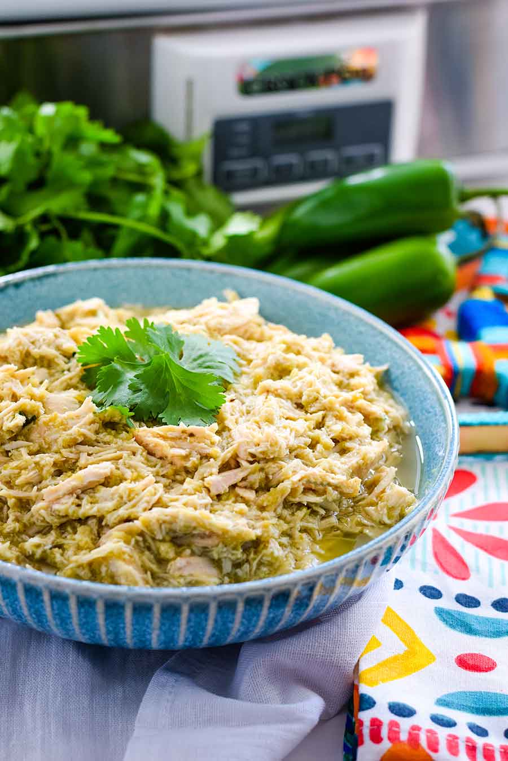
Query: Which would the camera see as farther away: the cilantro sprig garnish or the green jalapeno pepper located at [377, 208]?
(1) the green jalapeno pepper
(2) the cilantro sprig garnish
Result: 1
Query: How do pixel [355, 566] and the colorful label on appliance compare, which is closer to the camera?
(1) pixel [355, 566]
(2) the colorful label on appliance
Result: 1
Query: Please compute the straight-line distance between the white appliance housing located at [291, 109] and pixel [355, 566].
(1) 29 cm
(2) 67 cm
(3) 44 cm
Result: 1
